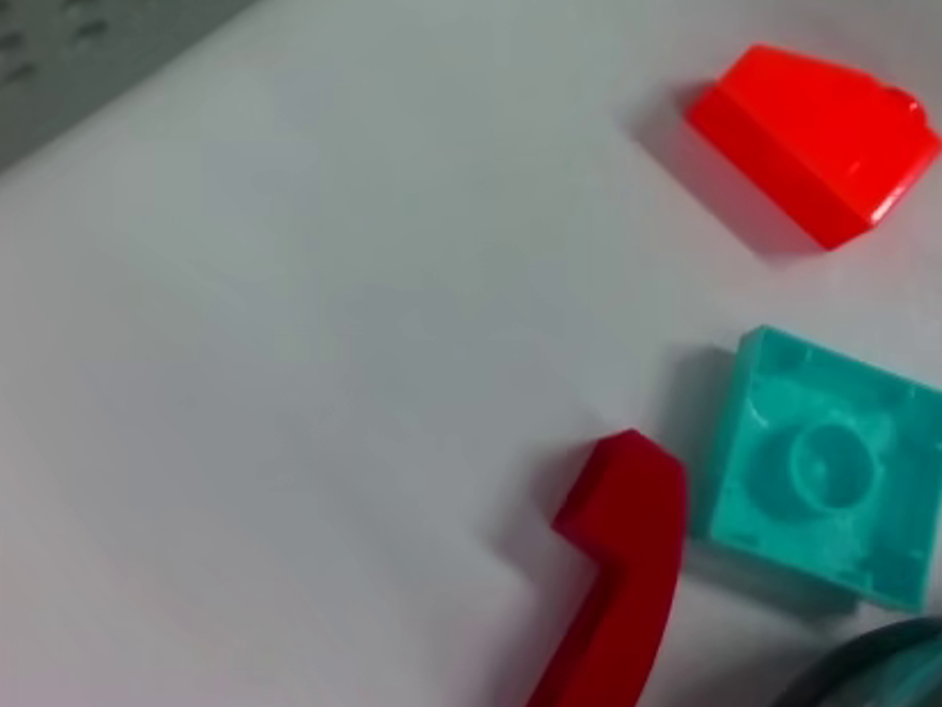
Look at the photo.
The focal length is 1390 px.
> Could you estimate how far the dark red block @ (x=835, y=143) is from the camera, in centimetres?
20.9 cm
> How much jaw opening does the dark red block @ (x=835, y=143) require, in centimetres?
3.1 cm
